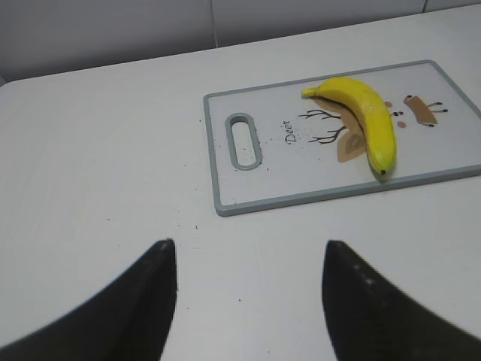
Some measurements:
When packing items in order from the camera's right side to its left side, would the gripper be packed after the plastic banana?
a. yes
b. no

a

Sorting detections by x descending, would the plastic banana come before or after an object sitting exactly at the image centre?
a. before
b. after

a

